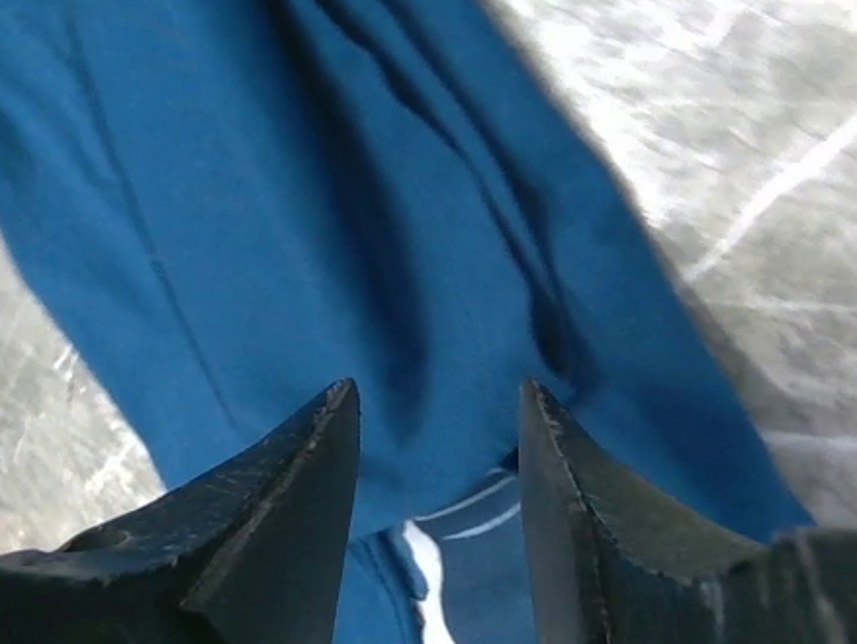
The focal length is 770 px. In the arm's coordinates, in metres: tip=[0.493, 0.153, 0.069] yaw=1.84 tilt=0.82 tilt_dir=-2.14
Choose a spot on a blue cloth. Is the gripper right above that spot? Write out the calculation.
Blue cloth: at (276, 171)
Spot straight below the gripper: (531, 346)
Error right in the picture ~ -0.064 m
Error up in the picture ~ 0.037 m
Picture right, in the arm's axes = (cos(yaw), sin(yaw)) = (cos(1.84), sin(1.84)) = (-0.266, 0.964)
Picture up, in the arm's axes = (-sin(yaw), cos(yaw)) = (-0.964, -0.266)
Move = error right * picture right + error up * picture up = -0.064 * (-0.266, 0.964) + 0.037 * (-0.964, -0.266) = (-0.019, -0.072) m
Goal = tip + move = (0.493, 0.153) + (-0.019, -0.072) = (0.474, 0.081) m
Distance to move = sqrt((-0.019)**2 + (-0.072)**2) = 0.074 m
Lined up (within 0.02 m)? 0.074 >= 0.02, so no
